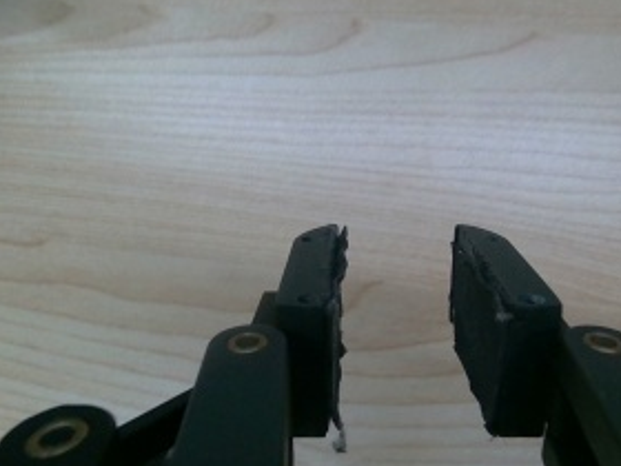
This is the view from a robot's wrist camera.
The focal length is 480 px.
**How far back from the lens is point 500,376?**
7.3 cm.

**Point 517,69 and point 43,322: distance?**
20.9 cm.

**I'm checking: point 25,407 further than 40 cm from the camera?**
No.

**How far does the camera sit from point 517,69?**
16.9 cm.

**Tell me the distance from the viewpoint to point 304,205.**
18.4 cm.

